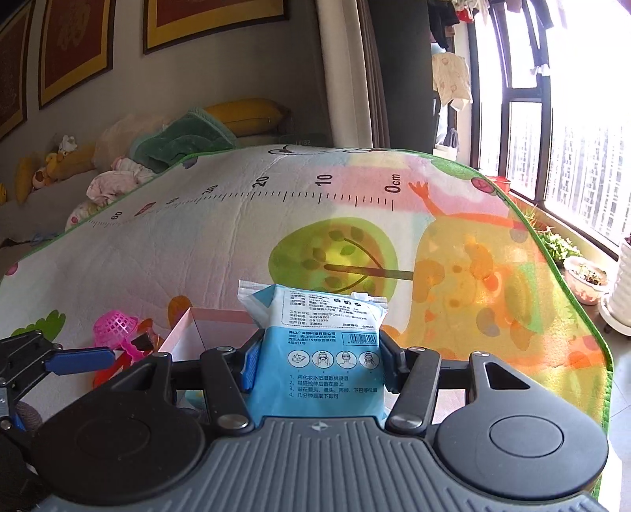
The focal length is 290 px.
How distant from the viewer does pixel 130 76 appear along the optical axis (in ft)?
3.166

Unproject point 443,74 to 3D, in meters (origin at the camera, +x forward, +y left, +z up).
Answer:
(1.023, -0.552, 0.860)

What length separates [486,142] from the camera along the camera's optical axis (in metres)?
2.815

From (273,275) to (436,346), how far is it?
8.72 inches

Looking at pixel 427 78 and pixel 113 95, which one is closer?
pixel 427 78

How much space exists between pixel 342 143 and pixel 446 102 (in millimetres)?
824

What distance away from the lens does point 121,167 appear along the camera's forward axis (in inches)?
30.14

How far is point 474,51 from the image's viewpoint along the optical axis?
233.2cm

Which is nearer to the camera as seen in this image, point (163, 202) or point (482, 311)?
point (482, 311)

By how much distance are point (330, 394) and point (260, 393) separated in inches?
1.00

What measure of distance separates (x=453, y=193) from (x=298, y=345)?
379 mm

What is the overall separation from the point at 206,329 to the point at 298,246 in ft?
0.525

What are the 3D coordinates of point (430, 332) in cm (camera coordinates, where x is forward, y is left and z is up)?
(33.4, -13.5, -8.0)

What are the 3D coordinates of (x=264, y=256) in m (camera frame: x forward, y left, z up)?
(0.383, 0.073, 0.012)

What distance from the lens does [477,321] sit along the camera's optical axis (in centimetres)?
33.0

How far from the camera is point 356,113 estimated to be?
0.614 m

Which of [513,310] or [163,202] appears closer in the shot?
[513,310]

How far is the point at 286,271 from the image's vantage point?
377 millimetres

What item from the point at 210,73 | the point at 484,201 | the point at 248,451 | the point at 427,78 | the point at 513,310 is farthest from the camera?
the point at 210,73

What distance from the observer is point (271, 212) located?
403mm

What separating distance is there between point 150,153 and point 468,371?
40.33 inches

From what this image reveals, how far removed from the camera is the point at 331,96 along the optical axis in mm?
593

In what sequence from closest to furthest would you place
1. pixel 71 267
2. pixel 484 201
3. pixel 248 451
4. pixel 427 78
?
pixel 248 451 → pixel 484 201 → pixel 71 267 → pixel 427 78
